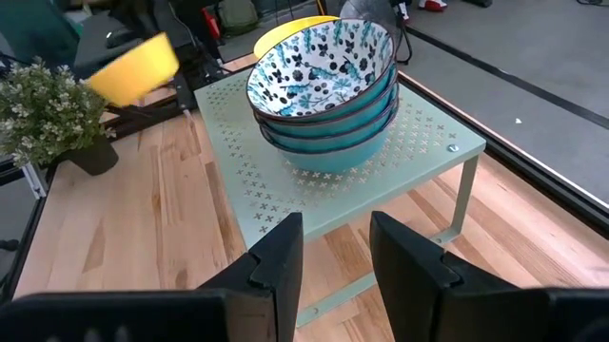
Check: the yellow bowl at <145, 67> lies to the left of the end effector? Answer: yep
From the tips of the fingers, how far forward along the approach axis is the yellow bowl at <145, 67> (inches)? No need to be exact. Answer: roughly 14 in
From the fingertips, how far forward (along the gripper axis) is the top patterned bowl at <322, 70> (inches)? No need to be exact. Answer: roughly 8 in
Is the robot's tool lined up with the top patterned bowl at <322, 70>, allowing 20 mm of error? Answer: nope
